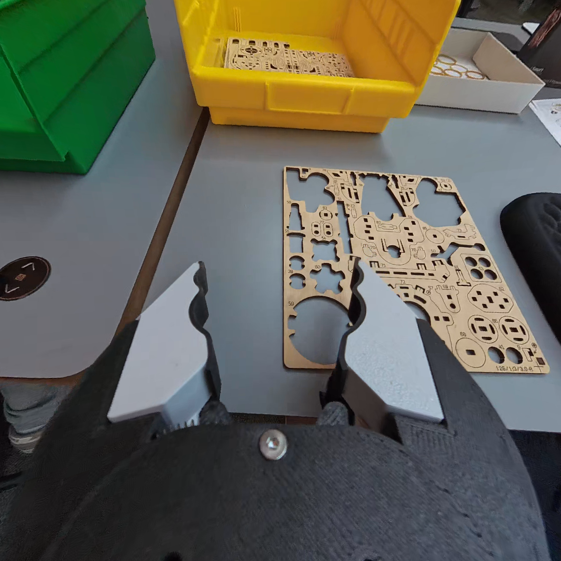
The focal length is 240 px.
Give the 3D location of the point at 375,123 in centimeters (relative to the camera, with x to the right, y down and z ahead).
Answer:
(10.0, -16.6, 24.9)

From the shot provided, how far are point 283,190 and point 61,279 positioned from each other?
0.18 metres

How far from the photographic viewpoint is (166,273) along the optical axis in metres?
0.16

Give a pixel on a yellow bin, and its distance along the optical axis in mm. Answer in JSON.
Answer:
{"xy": [288, 91], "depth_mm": 209}

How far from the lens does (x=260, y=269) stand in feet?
0.56

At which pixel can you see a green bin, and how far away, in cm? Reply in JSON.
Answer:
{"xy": [60, 76], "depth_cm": 17.6}

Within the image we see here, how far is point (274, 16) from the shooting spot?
0.36 metres

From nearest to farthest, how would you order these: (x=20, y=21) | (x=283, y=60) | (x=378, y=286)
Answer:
(x=378, y=286)
(x=20, y=21)
(x=283, y=60)

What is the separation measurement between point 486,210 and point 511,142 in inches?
5.53

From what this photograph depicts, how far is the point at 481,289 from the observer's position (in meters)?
0.17

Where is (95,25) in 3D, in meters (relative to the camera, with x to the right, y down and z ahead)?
(-0.164, -0.226, 0.209)

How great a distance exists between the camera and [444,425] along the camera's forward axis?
0.06m

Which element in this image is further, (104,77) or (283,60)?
(283,60)

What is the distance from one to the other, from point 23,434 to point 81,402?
88.0 cm

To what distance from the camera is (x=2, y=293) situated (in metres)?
0.15

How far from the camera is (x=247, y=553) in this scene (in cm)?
3.8

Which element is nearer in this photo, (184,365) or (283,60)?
(184,365)

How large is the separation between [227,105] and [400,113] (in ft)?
0.55

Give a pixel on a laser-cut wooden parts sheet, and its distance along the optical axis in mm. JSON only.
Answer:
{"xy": [394, 258], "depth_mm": 184}

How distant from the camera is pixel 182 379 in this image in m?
0.07
